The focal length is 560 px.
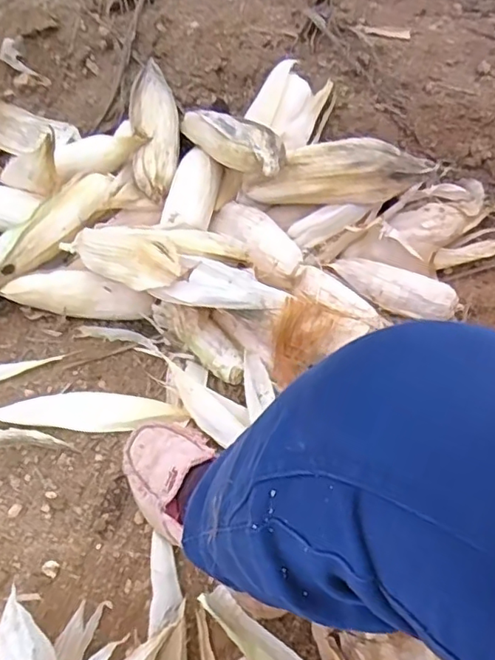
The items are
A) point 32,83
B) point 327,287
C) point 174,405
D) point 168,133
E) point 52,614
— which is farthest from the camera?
point 32,83

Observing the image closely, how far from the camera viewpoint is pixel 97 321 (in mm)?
751

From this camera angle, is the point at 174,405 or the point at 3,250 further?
the point at 3,250

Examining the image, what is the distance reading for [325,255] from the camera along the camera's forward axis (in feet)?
2.458

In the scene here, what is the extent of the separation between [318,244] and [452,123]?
0.278m

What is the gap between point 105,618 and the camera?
1.795 ft

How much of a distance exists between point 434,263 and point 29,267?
1.772 ft

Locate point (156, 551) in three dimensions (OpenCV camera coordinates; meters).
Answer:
(-0.094, 0.229, 0.569)

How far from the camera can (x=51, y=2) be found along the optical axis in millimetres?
934

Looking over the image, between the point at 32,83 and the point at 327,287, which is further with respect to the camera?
the point at 32,83

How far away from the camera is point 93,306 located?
734 mm

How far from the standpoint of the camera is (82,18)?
89.5 centimetres

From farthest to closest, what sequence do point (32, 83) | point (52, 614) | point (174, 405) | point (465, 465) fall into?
point (32, 83) > point (174, 405) > point (52, 614) > point (465, 465)

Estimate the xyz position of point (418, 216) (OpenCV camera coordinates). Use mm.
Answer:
(232, -154, 771)

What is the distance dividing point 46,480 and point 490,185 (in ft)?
2.317

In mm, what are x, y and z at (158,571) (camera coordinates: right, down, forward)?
(-91, 246, 560)

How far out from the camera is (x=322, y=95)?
2.696 ft

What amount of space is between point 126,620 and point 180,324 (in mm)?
338

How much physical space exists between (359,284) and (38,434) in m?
0.436

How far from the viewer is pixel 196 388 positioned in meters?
0.652

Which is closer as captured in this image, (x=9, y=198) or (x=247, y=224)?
(x=247, y=224)

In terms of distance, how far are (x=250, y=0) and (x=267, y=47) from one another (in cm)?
23.5

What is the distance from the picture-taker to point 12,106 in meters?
0.901
